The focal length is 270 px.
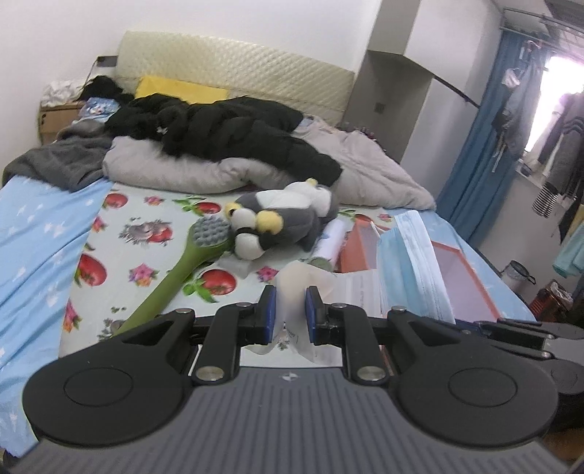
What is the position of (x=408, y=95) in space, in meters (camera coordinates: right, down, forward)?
(0.964, -1.106, 1.914)

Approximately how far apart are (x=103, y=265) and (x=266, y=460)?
51.3 cm

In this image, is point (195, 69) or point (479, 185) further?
point (479, 185)

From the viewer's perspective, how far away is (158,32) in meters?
1.345

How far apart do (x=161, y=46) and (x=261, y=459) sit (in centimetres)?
207.9

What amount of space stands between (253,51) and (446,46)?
1466 mm

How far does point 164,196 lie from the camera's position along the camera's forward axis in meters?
0.670

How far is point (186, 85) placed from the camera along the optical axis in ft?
5.071

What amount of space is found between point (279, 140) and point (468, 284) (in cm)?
63.7

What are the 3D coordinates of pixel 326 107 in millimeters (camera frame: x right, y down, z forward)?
(279, -970, 2012)

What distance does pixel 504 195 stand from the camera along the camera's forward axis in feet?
6.177

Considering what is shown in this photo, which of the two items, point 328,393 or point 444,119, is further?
point 444,119

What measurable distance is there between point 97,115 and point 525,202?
3182 mm

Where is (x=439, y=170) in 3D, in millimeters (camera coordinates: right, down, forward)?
(1372, -551, 2239)

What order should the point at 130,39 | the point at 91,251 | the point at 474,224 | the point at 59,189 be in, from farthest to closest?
the point at 474,224, the point at 130,39, the point at 59,189, the point at 91,251

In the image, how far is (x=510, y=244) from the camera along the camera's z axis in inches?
73.24

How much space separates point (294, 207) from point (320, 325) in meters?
0.497

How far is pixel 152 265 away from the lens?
46.8cm

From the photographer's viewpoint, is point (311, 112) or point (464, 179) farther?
point (464, 179)

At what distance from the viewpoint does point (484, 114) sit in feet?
6.218

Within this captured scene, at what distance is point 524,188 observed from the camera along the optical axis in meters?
1.713

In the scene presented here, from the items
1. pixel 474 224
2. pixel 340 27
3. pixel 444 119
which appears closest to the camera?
pixel 340 27

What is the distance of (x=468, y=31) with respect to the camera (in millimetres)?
1397
